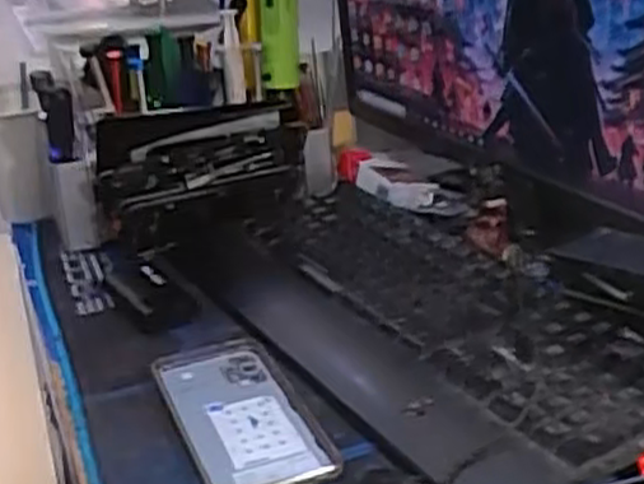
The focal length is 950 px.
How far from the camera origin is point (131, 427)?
608 mm

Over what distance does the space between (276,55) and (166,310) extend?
0.940ft

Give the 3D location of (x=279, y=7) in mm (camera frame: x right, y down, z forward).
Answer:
(-40, -224, 910)

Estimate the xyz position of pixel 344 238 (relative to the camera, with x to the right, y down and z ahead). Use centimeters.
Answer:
(1.9, -0.3, 79.2)

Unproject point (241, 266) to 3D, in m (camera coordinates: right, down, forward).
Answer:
(-0.071, 0.022, 0.840)

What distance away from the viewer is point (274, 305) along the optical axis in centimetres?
74.2

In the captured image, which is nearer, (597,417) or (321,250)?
(597,417)

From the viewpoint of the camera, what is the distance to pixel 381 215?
821mm

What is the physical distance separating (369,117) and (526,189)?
30.6 centimetres

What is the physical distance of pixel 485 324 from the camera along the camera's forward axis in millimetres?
633

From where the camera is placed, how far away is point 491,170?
2.639 ft

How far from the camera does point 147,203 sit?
0.81 metres

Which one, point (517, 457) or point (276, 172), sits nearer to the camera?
point (517, 457)

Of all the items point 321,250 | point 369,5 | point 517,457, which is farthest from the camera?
point 369,5

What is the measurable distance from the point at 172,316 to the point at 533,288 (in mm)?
275

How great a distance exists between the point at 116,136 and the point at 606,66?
1.327ft

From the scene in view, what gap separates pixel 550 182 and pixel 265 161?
0.846 ft

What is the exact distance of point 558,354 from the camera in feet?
1.95

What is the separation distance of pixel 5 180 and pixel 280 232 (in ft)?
1.11

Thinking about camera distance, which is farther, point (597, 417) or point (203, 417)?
point (203, 417)

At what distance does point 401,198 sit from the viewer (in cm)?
87.7

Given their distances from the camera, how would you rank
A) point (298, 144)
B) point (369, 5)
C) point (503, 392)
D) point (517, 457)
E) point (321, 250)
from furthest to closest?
1. point (369, 5)
2. point (298, 144)
3. point (321, 250)
4. point (503, 392)
5. point (517, 457)

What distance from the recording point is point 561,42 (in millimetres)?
726
